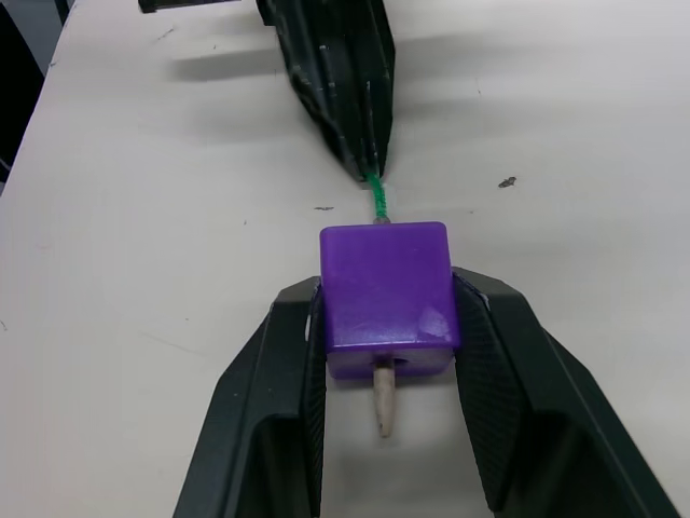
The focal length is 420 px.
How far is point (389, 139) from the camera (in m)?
0.12
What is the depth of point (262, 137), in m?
0.14
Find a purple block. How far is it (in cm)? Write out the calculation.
Pixel: (386, 274)
Endpoints: (385, 225), (393, 357)
Span in pixels = √((393 − 385)² + (357 − 225)²) = 132 px
Physical span ≈ 2.9 cm
Depth = focal length × physical span / span in pixels = 420 × 2.9 / 132 = 9.2 cm
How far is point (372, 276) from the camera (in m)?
0.09
